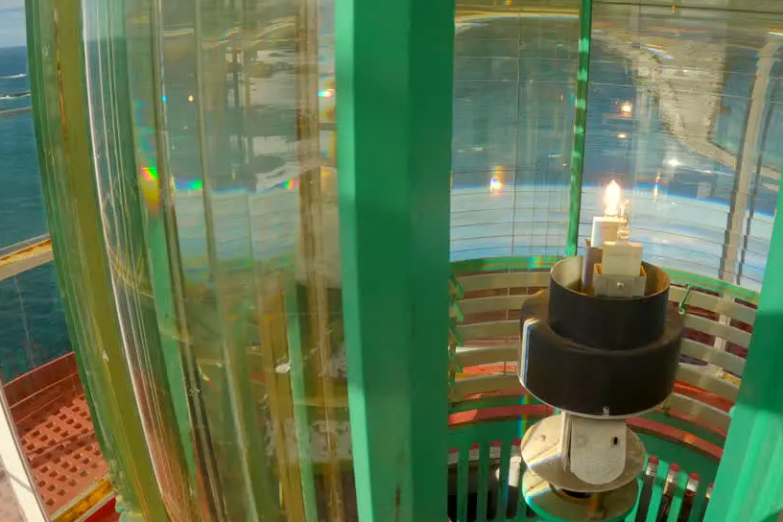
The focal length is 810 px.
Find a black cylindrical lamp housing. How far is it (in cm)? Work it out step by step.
Location: (599, 345)
Edge pixels: (522, 341), (678, 352)
Span in pixels = √((678 - 522)² + (352 - 341)²) = 156 px
Physical span ≈ 21.0 cm
Depth = focal length × physical span / span in pixels = 810 × 21.0 / 156 = 109.0 cm
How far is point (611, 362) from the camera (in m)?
1.056
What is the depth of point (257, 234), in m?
0.962
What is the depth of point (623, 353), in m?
1.058
